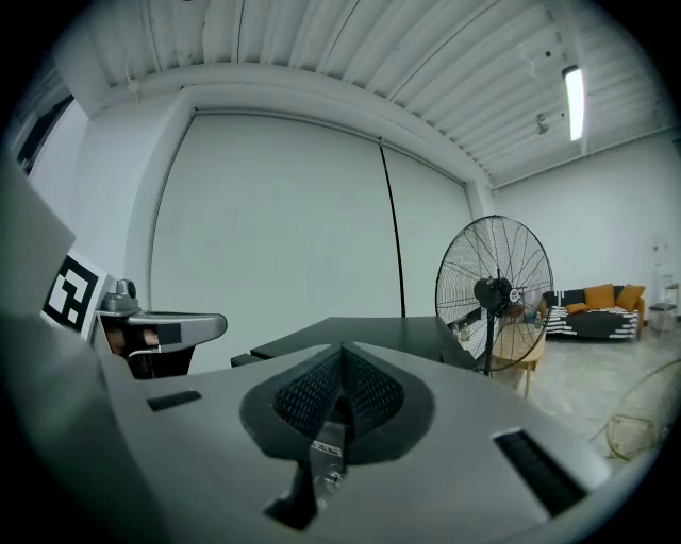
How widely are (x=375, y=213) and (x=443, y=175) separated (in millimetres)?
1554

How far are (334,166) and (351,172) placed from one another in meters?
0.155

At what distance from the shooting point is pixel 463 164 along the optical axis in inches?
71.42

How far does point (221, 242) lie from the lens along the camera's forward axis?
80.1 centimetres

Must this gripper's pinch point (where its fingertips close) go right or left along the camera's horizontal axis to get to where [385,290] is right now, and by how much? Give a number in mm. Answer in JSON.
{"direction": "right", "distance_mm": 337}

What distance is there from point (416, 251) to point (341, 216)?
78.6 cm

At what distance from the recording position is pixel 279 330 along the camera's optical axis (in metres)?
0.878

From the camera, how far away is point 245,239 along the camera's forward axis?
86.2 centimetres

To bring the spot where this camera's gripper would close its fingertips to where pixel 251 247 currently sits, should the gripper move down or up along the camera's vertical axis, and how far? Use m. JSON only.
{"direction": "up", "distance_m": 0.160}

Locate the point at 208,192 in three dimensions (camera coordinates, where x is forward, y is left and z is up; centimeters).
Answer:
(78.2, 84.4, 45.2)

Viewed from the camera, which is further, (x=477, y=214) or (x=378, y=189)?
(x=477, y=214)

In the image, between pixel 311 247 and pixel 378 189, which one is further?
pixel 378 189

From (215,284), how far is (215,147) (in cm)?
96.7

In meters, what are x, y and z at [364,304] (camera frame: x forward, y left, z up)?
(1.136, -0.151, -0.283)

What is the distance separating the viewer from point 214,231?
787 millimetres

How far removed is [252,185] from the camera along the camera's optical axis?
2.979 ft

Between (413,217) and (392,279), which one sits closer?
(392,279)

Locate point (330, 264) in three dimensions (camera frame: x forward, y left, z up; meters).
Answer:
(1.066, 0.086, 0.008)

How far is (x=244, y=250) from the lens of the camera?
2.797ft

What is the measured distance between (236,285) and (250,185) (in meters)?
0.640

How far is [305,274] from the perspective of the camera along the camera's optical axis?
38.98 inches

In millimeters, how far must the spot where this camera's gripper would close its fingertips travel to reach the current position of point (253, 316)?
914

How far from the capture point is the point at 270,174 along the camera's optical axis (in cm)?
96.5

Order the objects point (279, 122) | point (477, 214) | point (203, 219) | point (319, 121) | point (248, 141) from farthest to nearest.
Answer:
point (477, 214) → point (319, 121) → point (279, 122) → point (248, 141) → point (203, 219)

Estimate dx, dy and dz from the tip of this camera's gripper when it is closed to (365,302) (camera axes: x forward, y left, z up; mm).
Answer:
(1034, -166, -215)

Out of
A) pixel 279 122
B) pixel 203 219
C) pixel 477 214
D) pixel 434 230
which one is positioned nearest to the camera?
pixel 203 219

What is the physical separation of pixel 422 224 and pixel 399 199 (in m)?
0.360
